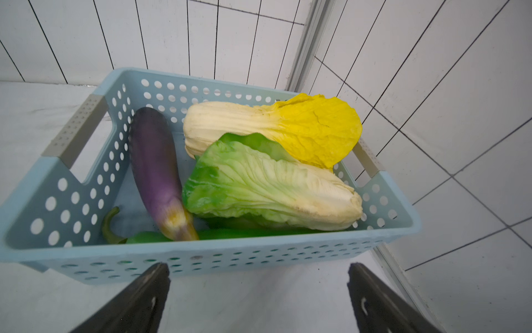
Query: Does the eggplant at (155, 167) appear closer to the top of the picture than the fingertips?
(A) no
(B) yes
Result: (B) yes
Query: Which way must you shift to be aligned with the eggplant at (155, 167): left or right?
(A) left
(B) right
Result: (A) left
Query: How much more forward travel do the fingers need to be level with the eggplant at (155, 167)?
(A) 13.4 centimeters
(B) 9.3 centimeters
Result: (B) 9.3 centimeters
